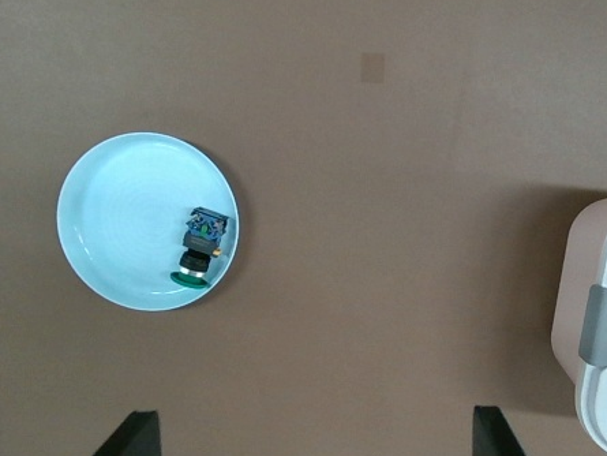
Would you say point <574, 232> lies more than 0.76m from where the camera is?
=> No
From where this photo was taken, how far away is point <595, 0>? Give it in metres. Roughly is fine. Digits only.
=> 0.50
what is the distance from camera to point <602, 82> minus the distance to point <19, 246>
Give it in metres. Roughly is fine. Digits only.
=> -0.08
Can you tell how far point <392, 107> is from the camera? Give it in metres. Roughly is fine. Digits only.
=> 0.53
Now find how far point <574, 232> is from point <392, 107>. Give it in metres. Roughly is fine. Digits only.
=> 0.22
